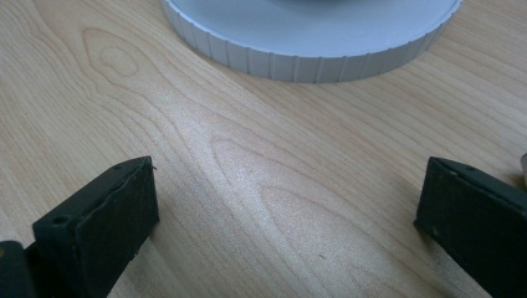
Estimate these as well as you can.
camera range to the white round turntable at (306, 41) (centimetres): 12
